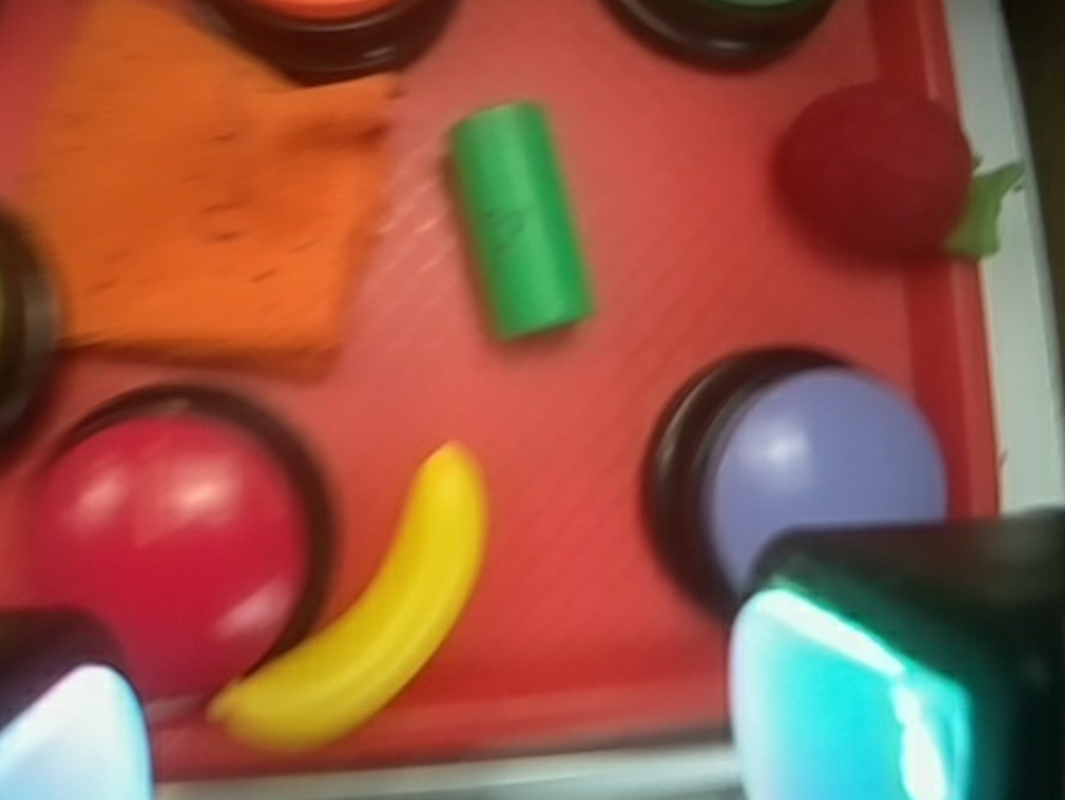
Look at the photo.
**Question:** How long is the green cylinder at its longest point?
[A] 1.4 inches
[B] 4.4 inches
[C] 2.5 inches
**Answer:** [C]

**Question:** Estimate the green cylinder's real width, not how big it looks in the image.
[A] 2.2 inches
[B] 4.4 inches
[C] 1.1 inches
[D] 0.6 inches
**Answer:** [C]

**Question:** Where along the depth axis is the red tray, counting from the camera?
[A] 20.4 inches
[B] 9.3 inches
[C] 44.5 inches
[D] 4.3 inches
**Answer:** [B]

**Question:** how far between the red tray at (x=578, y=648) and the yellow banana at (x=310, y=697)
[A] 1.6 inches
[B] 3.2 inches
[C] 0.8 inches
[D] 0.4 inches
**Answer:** [B]

